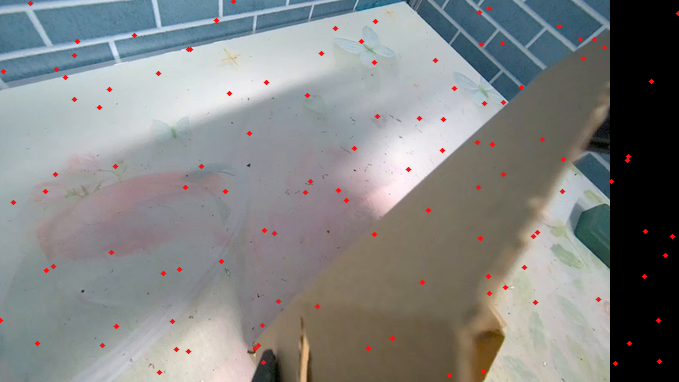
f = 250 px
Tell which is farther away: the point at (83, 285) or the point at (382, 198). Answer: the point at (382, 198)
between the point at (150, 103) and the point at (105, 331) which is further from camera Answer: the point at (150, 103)
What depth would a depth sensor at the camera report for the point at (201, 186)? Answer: 27.0 cm
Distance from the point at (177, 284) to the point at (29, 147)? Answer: 20.2 cm
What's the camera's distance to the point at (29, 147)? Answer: 23.9 cm
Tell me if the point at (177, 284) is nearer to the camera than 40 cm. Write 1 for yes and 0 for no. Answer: 1
